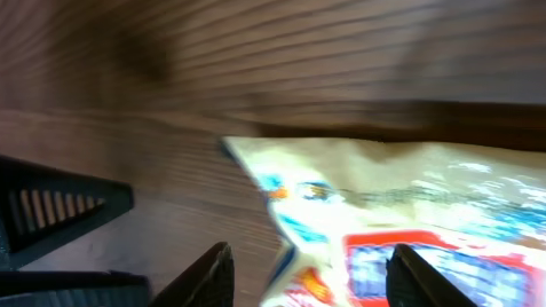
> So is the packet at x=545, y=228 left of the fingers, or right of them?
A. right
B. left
A
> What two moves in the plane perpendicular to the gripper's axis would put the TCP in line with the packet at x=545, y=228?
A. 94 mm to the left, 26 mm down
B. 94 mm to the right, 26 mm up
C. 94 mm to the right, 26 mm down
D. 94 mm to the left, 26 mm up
C
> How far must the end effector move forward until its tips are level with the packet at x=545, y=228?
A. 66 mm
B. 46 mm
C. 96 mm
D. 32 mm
B
